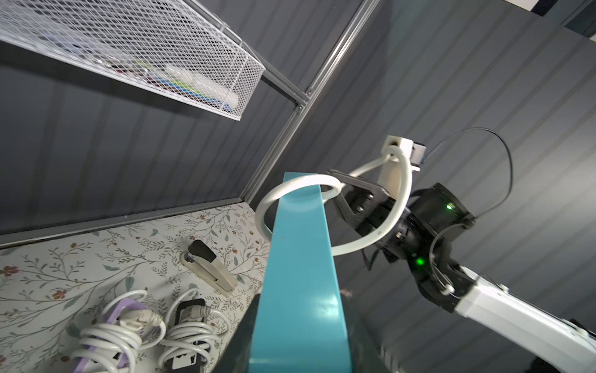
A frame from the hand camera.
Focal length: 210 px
What's the overall length of the beige stapler?
Answer:
about 139 mm
In this image, is the beige stapler narrower than 40 mm? (yes/no)
Answer:
no
please estimate depth for the purple plastic power strip
Answer:
about 331 mm
